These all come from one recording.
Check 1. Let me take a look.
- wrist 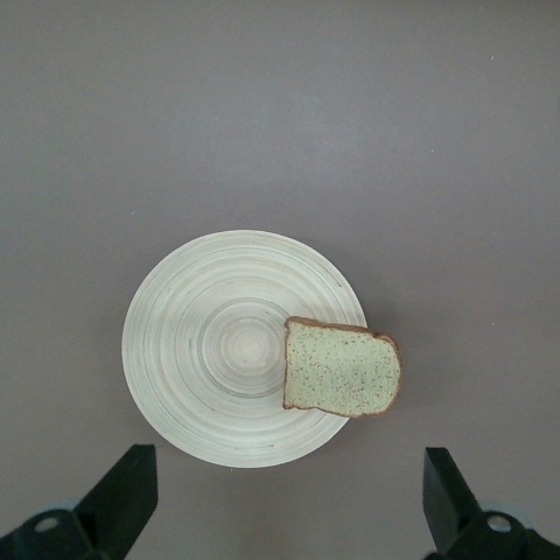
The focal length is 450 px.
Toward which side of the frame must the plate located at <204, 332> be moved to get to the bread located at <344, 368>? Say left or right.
right
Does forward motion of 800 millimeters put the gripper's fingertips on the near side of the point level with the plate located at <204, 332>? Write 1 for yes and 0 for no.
0
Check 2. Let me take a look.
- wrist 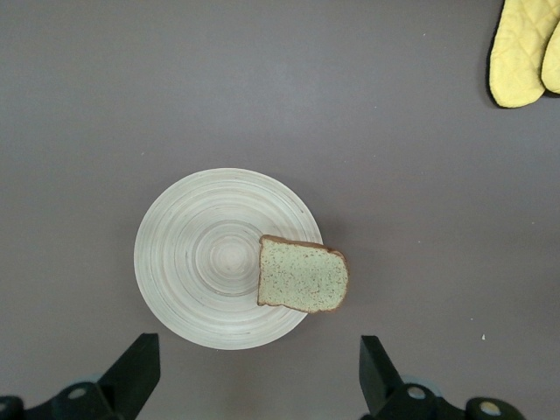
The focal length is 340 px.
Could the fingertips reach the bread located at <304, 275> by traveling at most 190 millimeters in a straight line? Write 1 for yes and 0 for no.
0
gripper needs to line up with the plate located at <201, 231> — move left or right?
left
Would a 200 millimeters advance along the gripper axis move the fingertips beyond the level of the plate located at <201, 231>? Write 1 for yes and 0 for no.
0
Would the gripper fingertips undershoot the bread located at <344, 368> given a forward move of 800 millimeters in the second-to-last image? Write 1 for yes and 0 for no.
0
